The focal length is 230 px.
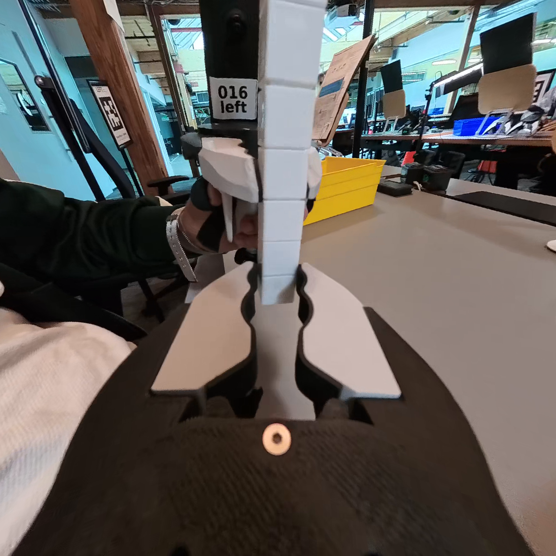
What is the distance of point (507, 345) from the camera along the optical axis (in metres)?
0.222

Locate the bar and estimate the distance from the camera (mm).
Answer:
(283, 219), 112 mm

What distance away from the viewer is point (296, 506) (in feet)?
0.136

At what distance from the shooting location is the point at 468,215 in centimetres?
49.4

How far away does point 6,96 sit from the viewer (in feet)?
9.654

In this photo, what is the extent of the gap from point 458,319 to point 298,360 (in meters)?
0.262

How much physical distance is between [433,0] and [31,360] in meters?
8.274

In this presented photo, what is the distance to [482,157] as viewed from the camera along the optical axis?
169.9 centimetres

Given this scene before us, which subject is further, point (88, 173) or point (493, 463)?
point (88, 173)

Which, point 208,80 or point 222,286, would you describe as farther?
point 208,80

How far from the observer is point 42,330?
0.714ft

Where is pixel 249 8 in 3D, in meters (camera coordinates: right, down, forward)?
(-0.019, -0.180, 0.156)

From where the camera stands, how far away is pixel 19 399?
16.2 cm

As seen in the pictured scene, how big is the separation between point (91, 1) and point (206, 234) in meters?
1.885

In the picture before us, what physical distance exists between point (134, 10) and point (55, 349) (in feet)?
22.045

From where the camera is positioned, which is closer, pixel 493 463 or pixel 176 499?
pixel 176 499

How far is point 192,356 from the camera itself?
7.3 cm

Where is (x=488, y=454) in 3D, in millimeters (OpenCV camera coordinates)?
(139, 117, 154)
